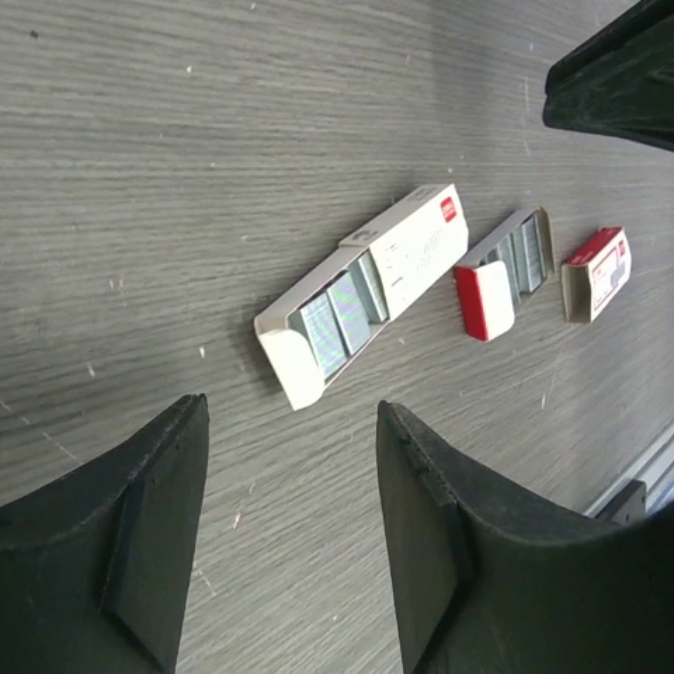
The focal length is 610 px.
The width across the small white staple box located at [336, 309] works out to 32 millimeters.
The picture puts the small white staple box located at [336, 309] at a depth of 197 millimeters.
